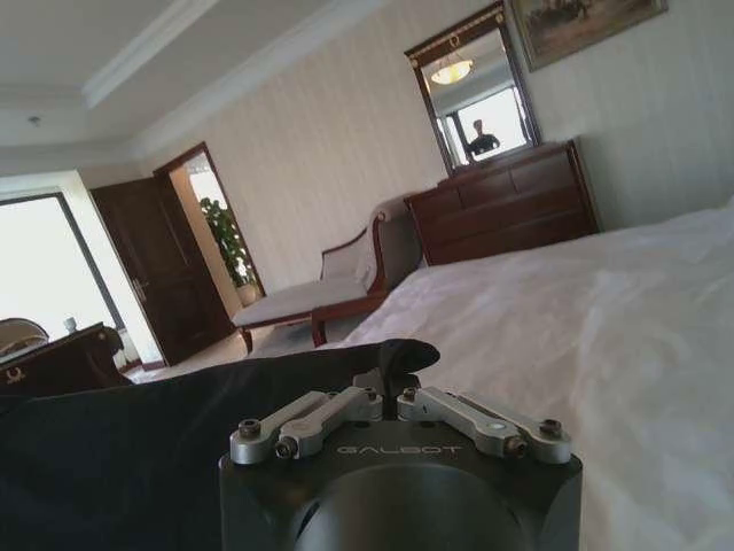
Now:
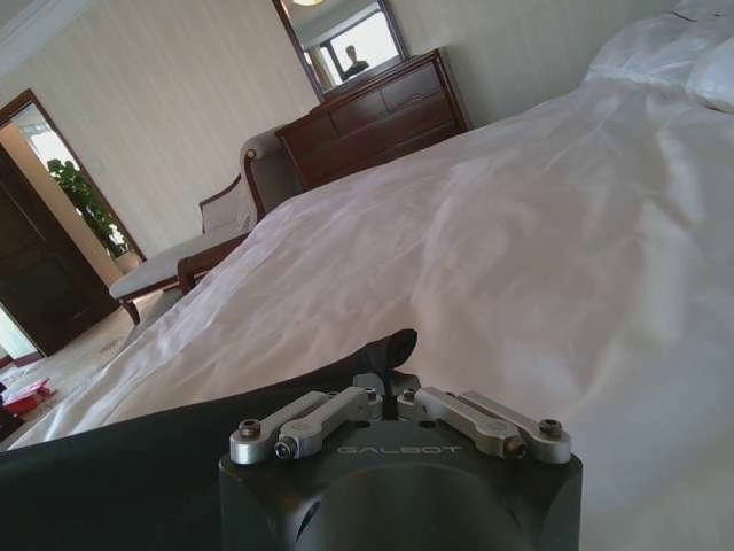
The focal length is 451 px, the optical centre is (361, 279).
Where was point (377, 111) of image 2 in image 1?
[505, 190]
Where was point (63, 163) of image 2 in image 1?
[212, 201]
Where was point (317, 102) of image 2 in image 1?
[445, 175]
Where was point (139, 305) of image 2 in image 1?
[253, 336]
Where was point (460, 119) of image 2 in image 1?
[588, 208]
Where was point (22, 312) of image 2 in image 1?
[158, 324]
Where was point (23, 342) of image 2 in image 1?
[153, 350]
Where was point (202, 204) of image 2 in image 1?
[324, 253]
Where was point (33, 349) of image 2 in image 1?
[160, 358]
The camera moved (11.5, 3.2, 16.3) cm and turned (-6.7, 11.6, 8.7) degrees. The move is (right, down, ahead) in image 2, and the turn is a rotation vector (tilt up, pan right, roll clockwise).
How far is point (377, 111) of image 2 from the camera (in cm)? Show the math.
In image 1: (505, 190)
Lens distortion: small
Without the rotation = (505, 190) rotated by (6.7, -11.6, -8.7) degrees = (394, 124)
Disparity in x = 394 - 377 = 17 px
Pixels from centre = 394 - 361 = 33 px
Depth = (focal length · move right - pixels from centre · move ahead) / disparity = (451 · 11.5 - 33 · 16.3) / 17 = (5186.5 - 537.9) / 17 = 4648.6 / 17 = 273.4 cm
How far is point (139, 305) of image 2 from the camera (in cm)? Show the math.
In image 1: (253, 336)
Lens distortion: small
Without the rotation = (253, 336) rotated by (6.7, -11.6, -8.7) degrees = (159, 309)
Disparity in x = 159 - 139 = 20 px
Pixels from centre = 159 - 361 = -202 px
Depth = (focal length · move right - pixels from centre · move ahead) / disparity = (451 · 11.5 - (-202) · 16.3) / 20 = (5186.5 - (-3292.6)) / 20 = 8479.1 / 20 = 424.0 cm
